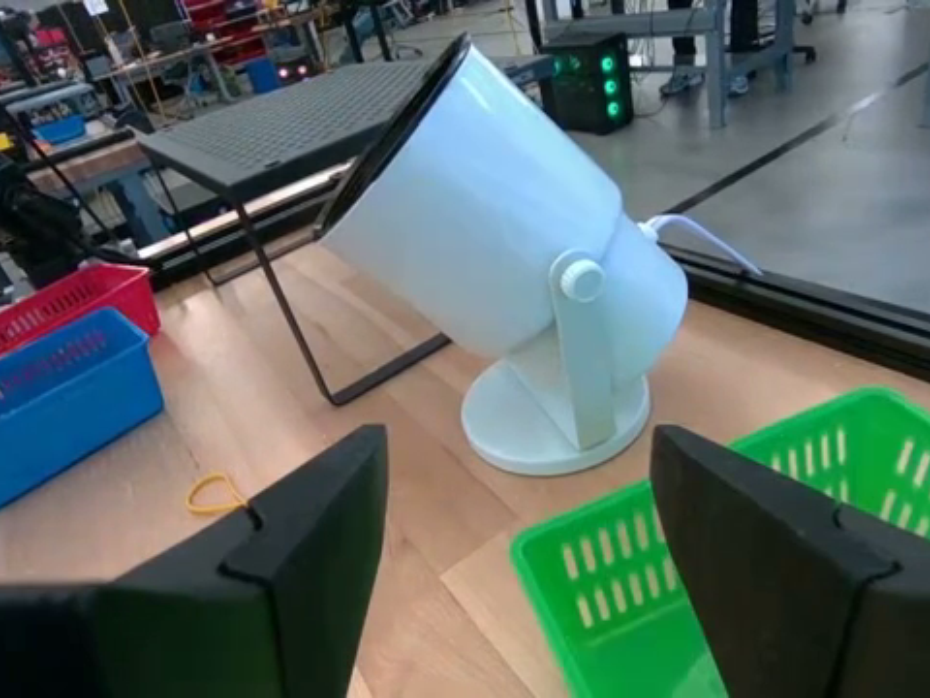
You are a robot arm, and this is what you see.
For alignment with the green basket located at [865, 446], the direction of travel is right.
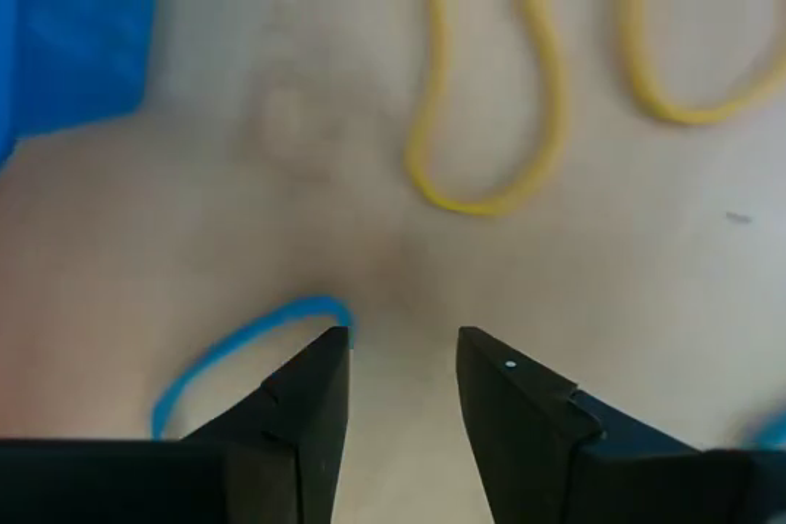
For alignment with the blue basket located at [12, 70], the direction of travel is left.
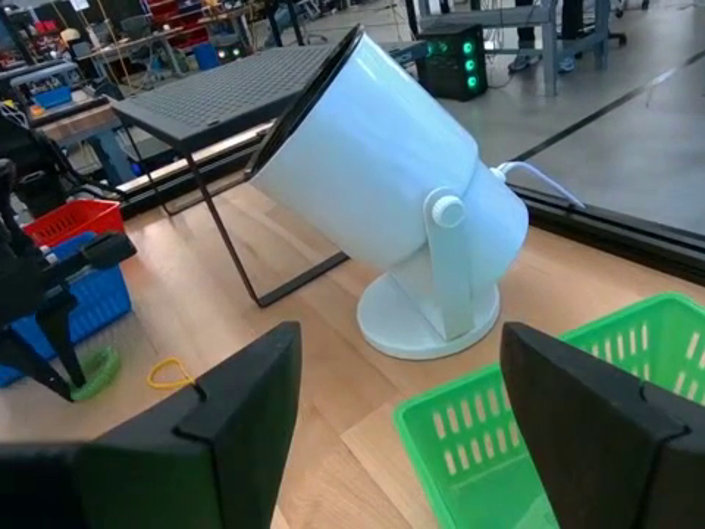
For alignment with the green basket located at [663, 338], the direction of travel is right.
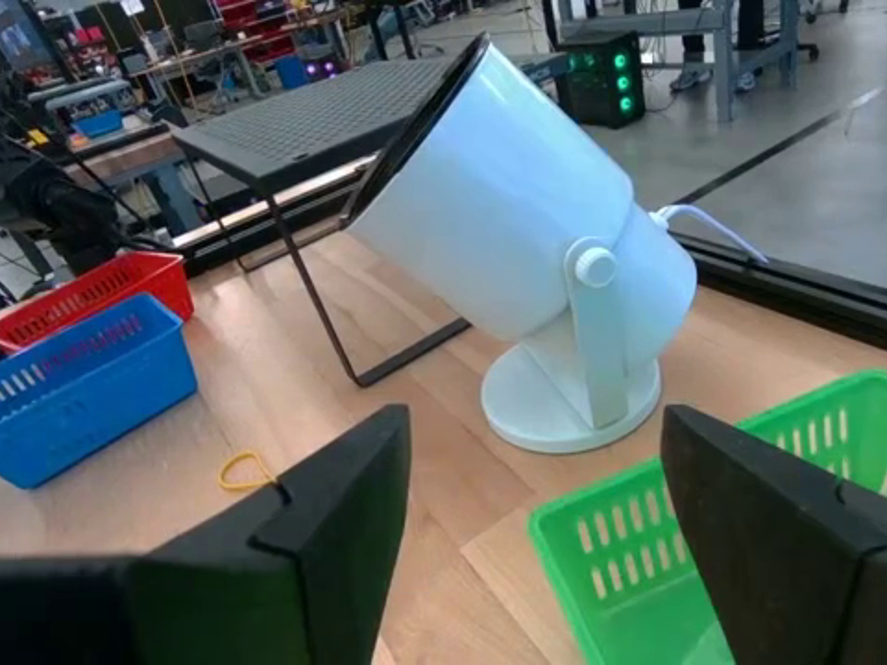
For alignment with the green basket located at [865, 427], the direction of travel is right.
